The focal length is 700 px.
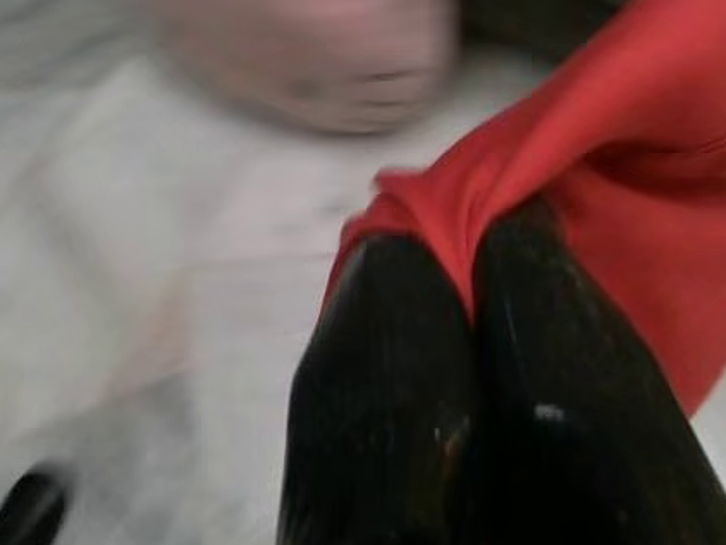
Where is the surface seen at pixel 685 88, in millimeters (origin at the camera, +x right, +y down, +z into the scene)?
(43, -24, 90)

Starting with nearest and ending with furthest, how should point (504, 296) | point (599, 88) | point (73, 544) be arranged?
point (504, 296), point (599, 88), point (73, 544)

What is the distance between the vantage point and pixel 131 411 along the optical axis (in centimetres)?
81.9

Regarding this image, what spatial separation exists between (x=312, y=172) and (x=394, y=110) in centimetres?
15.5

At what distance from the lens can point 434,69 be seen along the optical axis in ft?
2.606

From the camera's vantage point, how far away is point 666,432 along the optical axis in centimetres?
5.9

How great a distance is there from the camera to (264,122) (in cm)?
87.8

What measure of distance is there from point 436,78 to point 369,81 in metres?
0.082

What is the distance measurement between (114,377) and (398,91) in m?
0.474

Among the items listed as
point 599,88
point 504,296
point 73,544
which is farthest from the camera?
point 73,544

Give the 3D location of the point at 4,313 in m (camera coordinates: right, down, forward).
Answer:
(-0.445, 0.050, 0.868)

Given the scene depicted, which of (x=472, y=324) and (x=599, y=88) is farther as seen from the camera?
(x=599, y=88)

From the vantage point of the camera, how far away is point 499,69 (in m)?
0.893

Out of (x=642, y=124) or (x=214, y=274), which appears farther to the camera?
(x=214, y=274)

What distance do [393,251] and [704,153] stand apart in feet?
0.192

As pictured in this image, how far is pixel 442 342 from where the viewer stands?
0.200 ft

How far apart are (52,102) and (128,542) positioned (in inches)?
23.65

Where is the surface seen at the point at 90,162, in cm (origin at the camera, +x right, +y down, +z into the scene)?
(-36.9, -15.0, 93.3)

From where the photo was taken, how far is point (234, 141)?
3.071ft

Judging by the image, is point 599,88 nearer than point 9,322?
Yes

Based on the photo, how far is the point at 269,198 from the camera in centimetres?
90.2

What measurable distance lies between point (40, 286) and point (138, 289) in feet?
0.415

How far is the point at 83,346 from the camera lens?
0.849m
